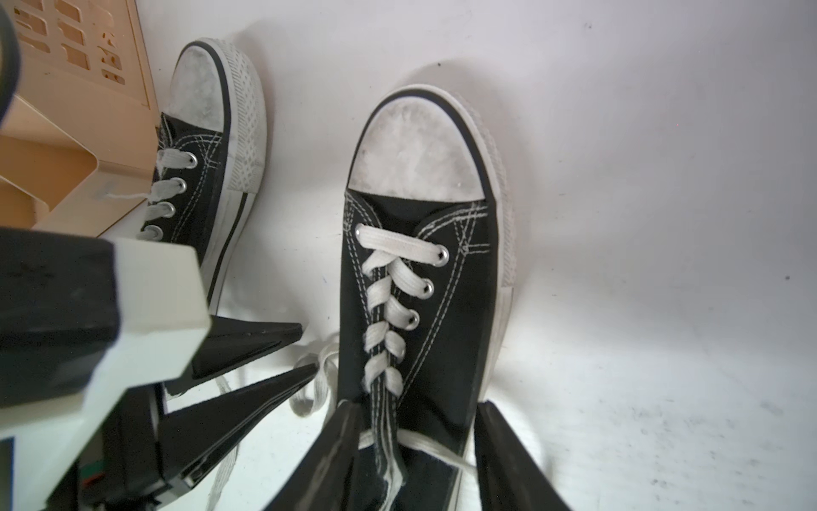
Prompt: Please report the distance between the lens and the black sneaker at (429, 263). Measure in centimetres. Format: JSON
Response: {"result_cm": 12.3}

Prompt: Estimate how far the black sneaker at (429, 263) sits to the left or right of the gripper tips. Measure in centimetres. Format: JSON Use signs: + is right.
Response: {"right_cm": 0.7}

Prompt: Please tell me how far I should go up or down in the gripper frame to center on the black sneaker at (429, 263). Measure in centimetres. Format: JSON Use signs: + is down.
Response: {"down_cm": -3.0}

